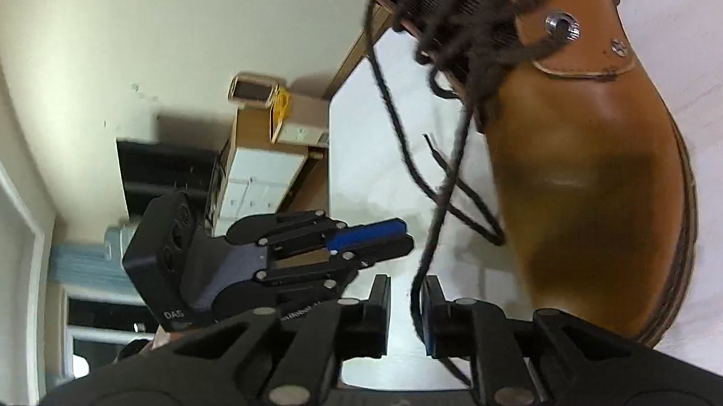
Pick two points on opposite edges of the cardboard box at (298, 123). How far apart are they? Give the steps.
True span ≈ 29.8 cm
Edges: (297, 145), (301, 95)
Span in the image = sqrt((301 - 297)^2 + (145 - 95)^2) = 50 px
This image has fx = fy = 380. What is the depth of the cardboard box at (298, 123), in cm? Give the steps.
Distance from the camera = focal length * true span / span in the image = 380 * 29.8 / 50 = 226.5 cm
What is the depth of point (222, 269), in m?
0.226
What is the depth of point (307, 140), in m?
2.243
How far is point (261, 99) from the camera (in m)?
2.217
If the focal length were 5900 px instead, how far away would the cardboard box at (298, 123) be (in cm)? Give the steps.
Distance from the camera = focal length * true span / span in the image = 5900 * 29.8 / 50 = 3516.4 cm
